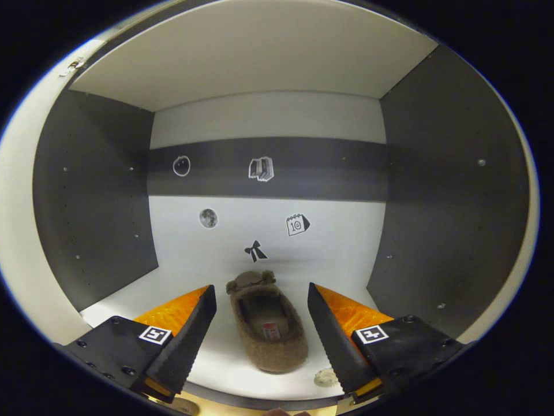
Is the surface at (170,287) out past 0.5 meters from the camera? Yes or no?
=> No
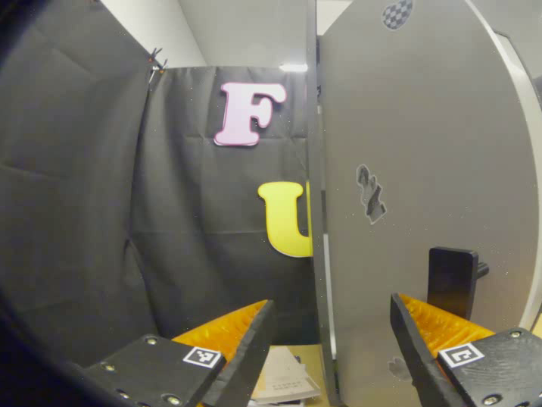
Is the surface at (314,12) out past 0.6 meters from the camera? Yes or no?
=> No
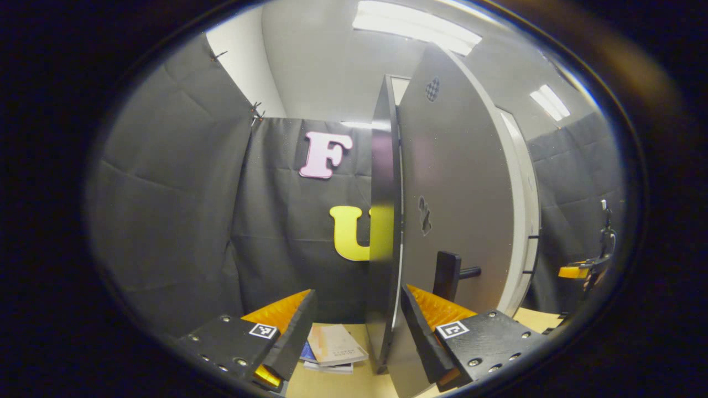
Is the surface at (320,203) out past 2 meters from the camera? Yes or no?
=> No
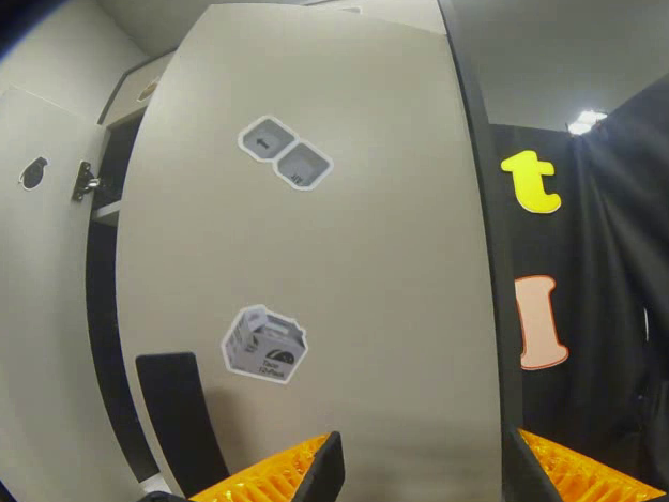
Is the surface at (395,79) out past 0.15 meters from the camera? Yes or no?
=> Yes
